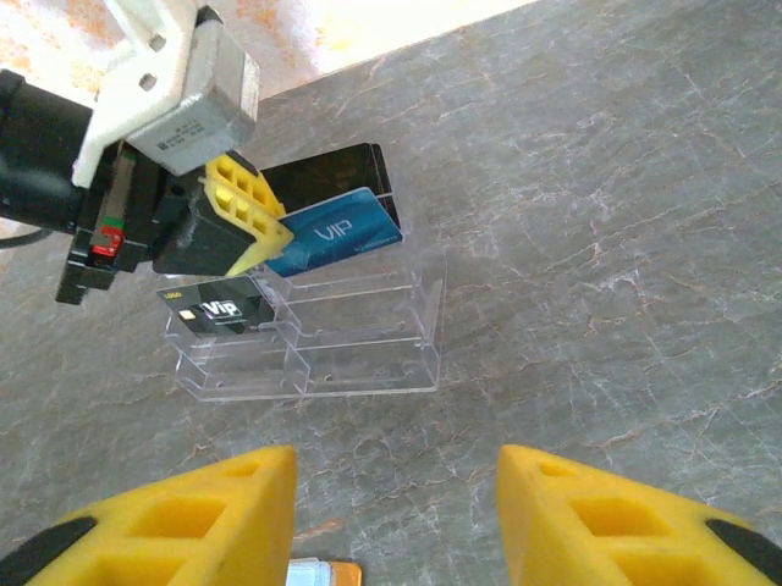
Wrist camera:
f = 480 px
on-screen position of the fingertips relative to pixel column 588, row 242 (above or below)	Below
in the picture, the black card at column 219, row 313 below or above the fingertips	Above
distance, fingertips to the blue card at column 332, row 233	19.7 cm
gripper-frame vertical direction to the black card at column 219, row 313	Down
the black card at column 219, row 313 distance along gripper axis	23.4 cm
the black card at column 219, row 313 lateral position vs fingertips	Left by 12.8 cm
